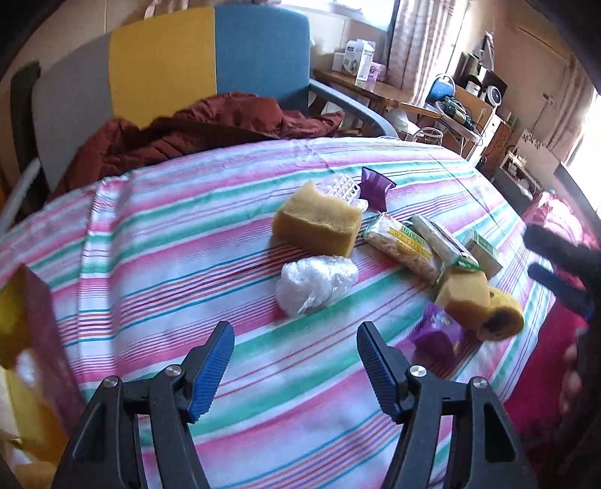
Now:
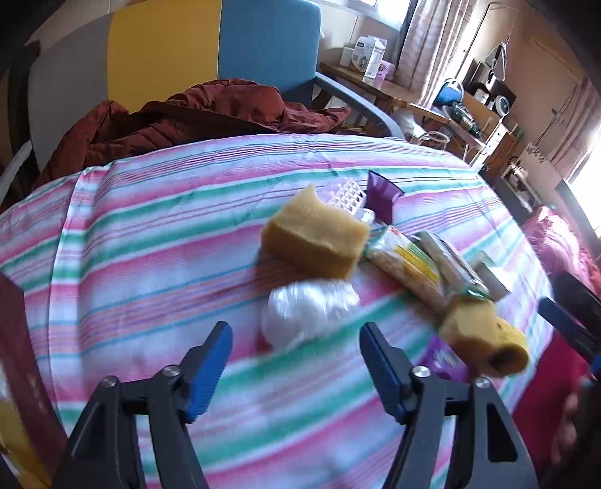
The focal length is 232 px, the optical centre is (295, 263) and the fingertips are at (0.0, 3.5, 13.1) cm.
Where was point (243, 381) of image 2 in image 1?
[262, 345]
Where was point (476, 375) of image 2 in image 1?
[473, 339]
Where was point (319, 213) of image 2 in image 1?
[318, 202]
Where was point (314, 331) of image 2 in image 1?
[322, 295]
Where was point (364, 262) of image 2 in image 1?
[362, 244]
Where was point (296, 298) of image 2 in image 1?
[304, 269]
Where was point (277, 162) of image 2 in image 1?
[280, 165]
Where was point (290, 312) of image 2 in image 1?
[300, 278]
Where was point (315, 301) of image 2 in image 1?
[320, 271]
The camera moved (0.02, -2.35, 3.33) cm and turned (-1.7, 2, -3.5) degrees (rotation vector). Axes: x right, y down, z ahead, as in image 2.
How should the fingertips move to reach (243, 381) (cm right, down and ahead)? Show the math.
Same point in image 1: (262, 345)
Lens distortion: too large to triangulate
Depth by eye ≈ 14.0 cm
Right of the camera ≈ -3.5 cm
Down from the camera ≈ 8.1 cm
From the fingertips = (right, down, depth) - fingertips = (-3.5, 8.1, 14.0) - (0.0, 3.5, 13.1) = (-3.5, 4.6, 0.9) cm
Between the fingers? no
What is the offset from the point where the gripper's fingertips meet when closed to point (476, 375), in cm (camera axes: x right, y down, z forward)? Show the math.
Same point in image 1: (473, 339)
Lens distortion: too large to triangulate
Depth by eye ≈ 16.2 cm
Right of the camera ≈ 18.7 cm
Down from the camera ≈ 11.5 cm
From the fingertips = (right, down, depth) - fingertips = (18.7, 11.5, 16.2) - (0.0, 3.5, 13.1) = (18.7, 8.0, 3.1) cm
Between the fingers? no
